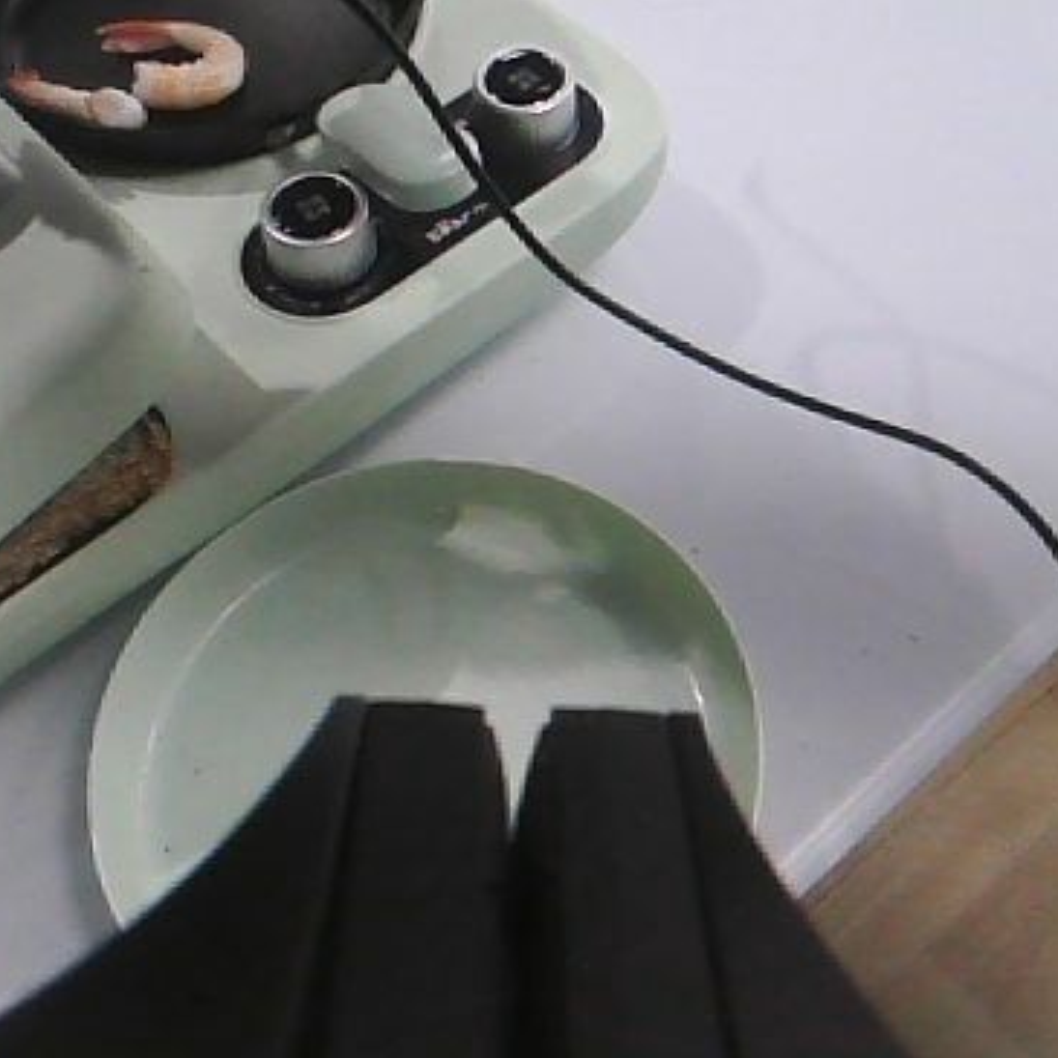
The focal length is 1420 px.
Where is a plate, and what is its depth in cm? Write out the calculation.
Position in the image: (491, 586)
Endpoints: (100, 719), (723, 612)
Size in the image = sqrt((723 - 100)^2 + (719 - 612)^2) = 632 px
Real size: about 17.8 cm
Depth = focal length * real size / size in the image = 1420 * 17.8 / 632 = 40.0 cm
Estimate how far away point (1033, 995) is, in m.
1.138
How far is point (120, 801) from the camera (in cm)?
38.8
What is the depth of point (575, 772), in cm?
10.1
